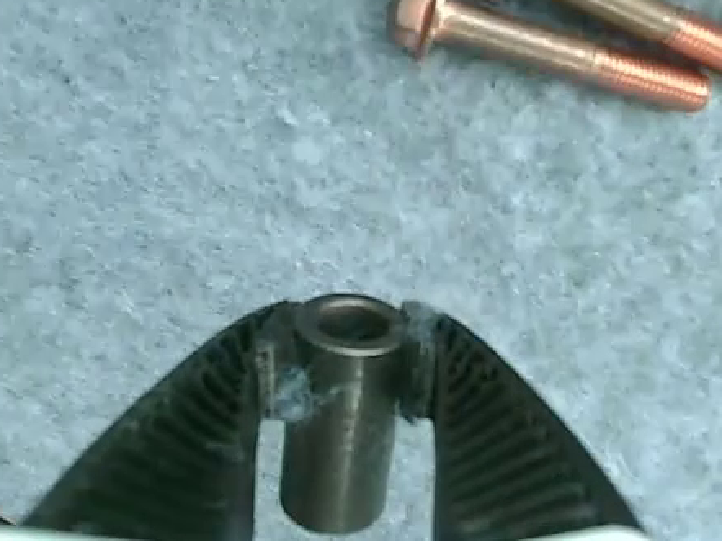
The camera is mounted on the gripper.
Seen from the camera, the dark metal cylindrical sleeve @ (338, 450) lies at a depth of 0.11 meters.
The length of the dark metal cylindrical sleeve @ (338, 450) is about 0.04 meters.
